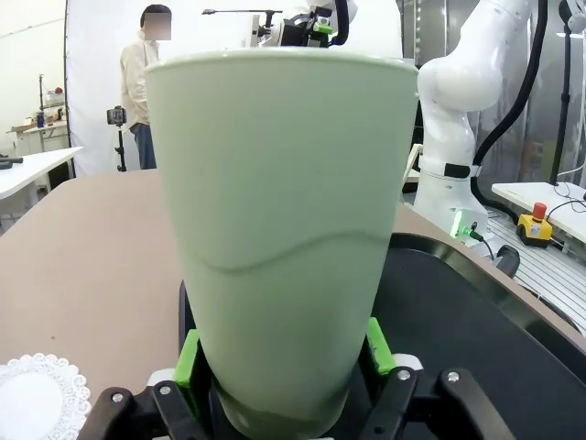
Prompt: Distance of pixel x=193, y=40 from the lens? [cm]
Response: 250.6 cm

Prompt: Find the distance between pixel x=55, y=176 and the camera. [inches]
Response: 111.9 in

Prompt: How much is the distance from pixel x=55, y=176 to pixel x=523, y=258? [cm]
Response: 374.1 cm

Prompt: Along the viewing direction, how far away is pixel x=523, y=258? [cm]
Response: 60.7 cm

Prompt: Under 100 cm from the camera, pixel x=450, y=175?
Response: yep

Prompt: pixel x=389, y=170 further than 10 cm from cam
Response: nope

